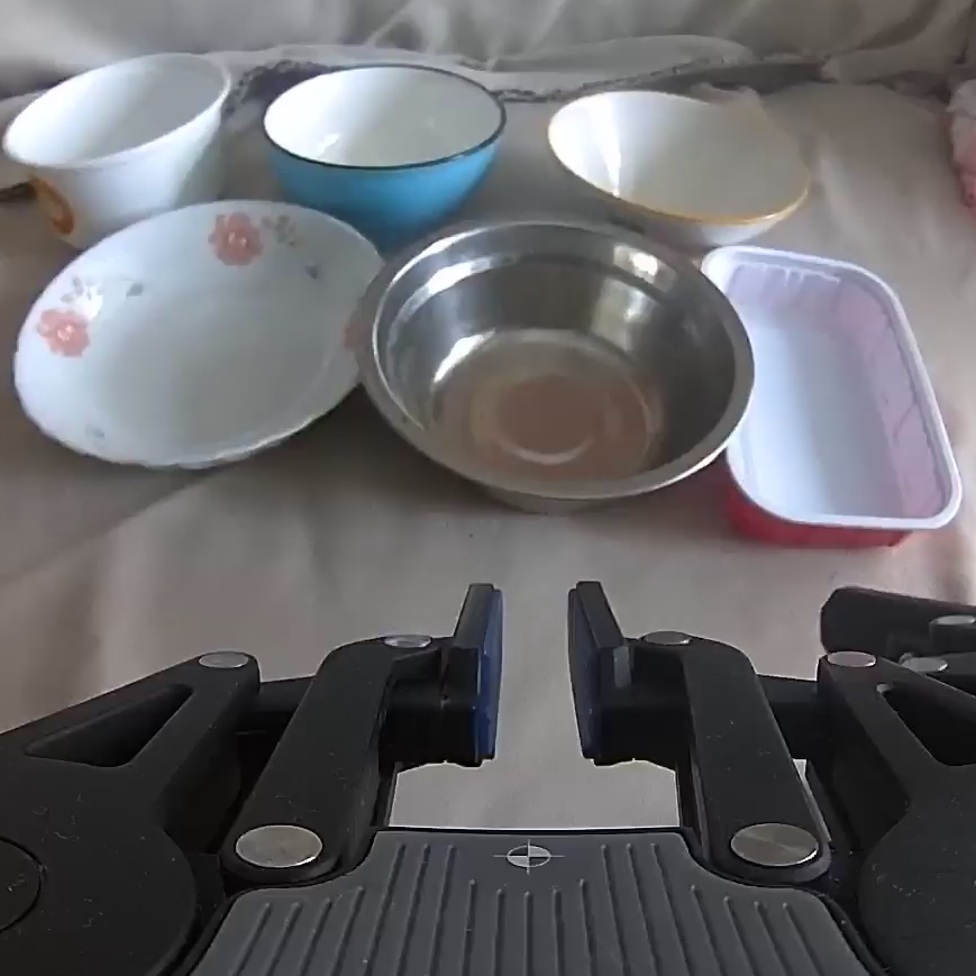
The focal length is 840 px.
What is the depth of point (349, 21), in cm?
63.6
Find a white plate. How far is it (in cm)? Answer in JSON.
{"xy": [194, 339], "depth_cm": 40.9}
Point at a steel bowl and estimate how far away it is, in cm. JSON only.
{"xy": [563, 364], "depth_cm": 41.6}
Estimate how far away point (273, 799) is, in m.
0.066
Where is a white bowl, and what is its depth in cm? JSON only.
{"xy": [119, 121], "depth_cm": 49.2}
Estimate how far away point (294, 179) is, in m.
0.428
